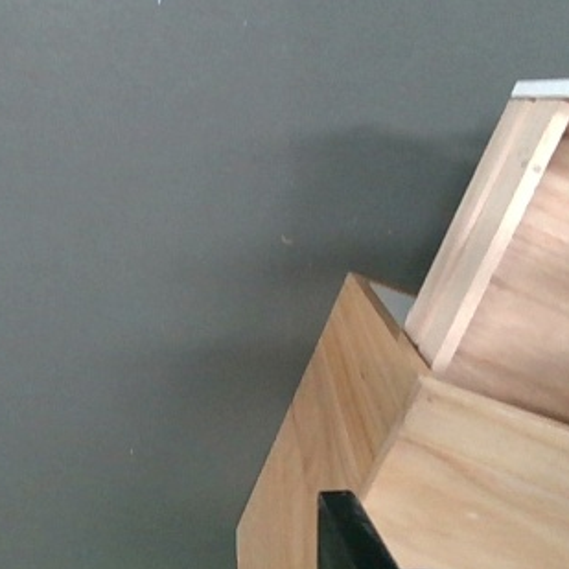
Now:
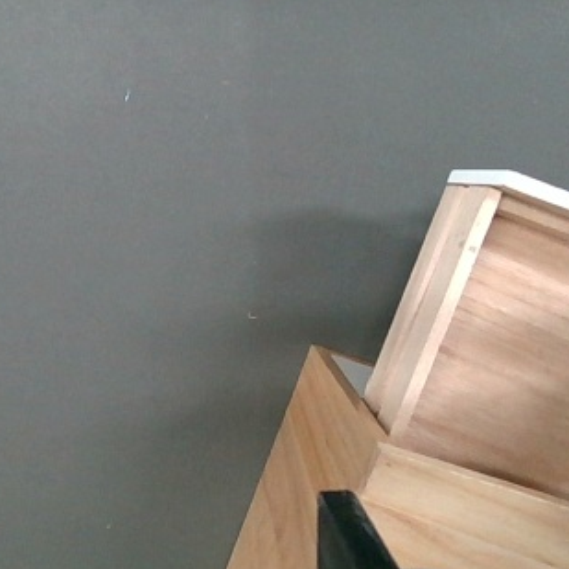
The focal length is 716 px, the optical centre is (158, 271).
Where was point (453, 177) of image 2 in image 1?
[518, 90]
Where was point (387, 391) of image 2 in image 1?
[430, 322]
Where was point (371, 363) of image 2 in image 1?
[412, 293]
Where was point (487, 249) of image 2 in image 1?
[551, 171]
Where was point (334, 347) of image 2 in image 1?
[373, 275]
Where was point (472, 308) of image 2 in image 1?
[529, 236]
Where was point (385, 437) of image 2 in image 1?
[427, 370]
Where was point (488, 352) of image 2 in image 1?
[543, 284]
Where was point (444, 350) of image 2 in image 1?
[495, 281]
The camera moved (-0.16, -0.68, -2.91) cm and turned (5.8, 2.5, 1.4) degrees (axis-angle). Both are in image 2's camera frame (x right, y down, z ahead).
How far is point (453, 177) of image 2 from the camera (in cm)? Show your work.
Same point in image 1: (518, 90)
Lens distortion: small
Corrected for the turn = (518, 90) rotated by (-5.8, -2.5, -1.4) degrees = (469, 160)
Disparity in y = 160 - 177 = -17 px
Pixels from centre = 160 - 271 = -111 px
Depth = (focal length * move down - pixels from centre * move ahead) / disparity = (716 * (-0.68) - (-111) * (-2.91)) / (-17) = (-486.88 - 323.01) / (-17) = -809.89 / (-17) = 47.6 cm
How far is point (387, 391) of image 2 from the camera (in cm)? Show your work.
Same point in image 1: (430, 322)
Lens distortion: small
Corrected for the turn = (430, 322) rotated by (-5.8, -2.5, -1.4) degrees = (400, 388)
Disparity in x = 400 - 387 = 13 px
Pixels from centre = 400 - 158 = 242 px
Depth = (focal length * move right - pixels from centre * move ahead) / disparity = (716 * (-0.16) - 242 * (-2.91)) / 13 = (-114.56 - (-704.22)) / 13 = 589.66 / 13 = 45.4 cm
